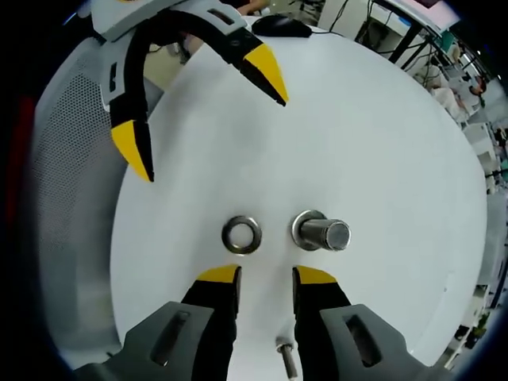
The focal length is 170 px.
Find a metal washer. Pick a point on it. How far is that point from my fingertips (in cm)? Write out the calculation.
Where the fingertips would meet: at (264, 271), depth ≈ 12.5 cm
Metal washer: at (240, 220), depth ≈ 15.0 cm
Ahead = object depth - fingertip depth = 15.0 - 12.5 = 2.5 cm
Right of the fingertips ≈ -2.1 cm
Down from the fingertips ≈ -3.9 cm
Total distance = sqrt(ahead^2 + right^2 + down^2) = sqrt(2.5^2 + (-2.1)^2 + (-3.9)^2) = 5.1 cm
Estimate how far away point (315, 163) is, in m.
0.161
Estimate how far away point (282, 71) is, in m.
0.181
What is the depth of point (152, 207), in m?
0.152
